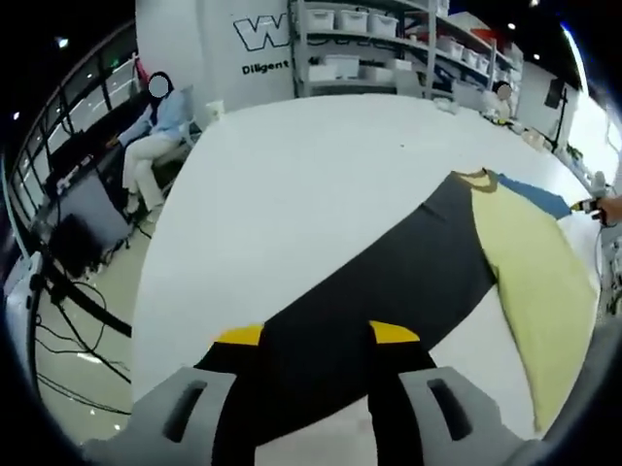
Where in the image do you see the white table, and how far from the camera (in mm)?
[292, 175], 322 mm

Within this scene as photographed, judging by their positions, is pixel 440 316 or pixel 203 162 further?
pixel 203 162

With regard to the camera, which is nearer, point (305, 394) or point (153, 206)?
point (305, 394)

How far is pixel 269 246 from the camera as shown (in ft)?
0.745

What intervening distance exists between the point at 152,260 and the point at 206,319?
0.446ft

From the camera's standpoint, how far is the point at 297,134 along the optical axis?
445 mm

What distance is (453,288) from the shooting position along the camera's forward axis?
0.174 m

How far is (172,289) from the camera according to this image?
18.9cm

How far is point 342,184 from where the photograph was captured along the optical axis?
0.296 meters

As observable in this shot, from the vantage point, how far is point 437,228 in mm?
228

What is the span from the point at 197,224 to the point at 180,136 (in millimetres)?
1603

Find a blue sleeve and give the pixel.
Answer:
(535, 194)

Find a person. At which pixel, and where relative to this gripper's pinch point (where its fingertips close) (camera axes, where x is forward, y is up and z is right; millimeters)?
(155, 136), offset (1015, 813, -1259)

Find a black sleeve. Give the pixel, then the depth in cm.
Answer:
[389,282], 18.7 cm

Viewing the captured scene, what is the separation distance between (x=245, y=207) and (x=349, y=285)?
6.97 inches

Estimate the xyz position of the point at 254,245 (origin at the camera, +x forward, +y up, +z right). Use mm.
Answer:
(229, -14, -70)

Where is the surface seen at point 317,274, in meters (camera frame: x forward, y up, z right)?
(0.200, -0.041, 0.002)

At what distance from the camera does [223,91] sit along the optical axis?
1.778 metres

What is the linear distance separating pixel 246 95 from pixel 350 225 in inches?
96.31

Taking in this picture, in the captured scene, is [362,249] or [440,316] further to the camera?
[362,249]

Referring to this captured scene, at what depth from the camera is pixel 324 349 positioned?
0.149 metres
